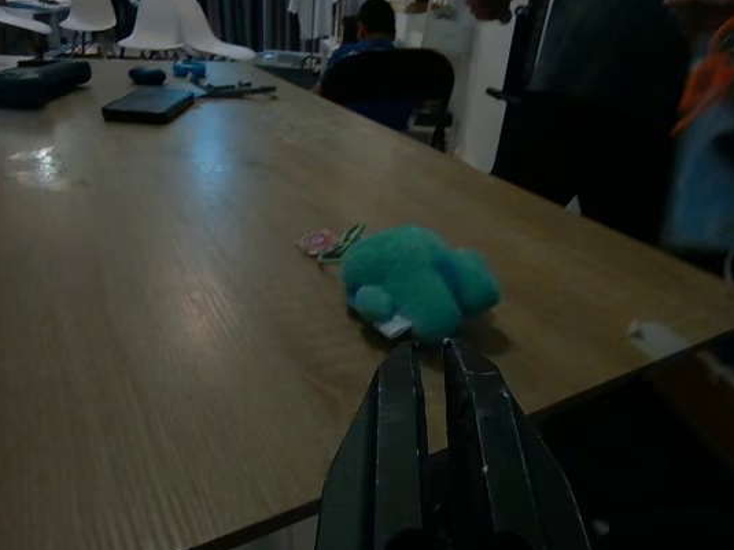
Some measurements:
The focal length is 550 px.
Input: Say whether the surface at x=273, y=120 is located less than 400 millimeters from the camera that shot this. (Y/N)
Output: N.
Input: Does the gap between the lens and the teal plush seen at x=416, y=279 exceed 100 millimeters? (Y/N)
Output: Y.
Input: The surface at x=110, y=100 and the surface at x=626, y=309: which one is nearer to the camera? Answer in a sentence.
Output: Between the surface at x=626, y=309 and the surface at x=110, y=100, the nearer to the camera turns out to be the surface at x=626, y=309.
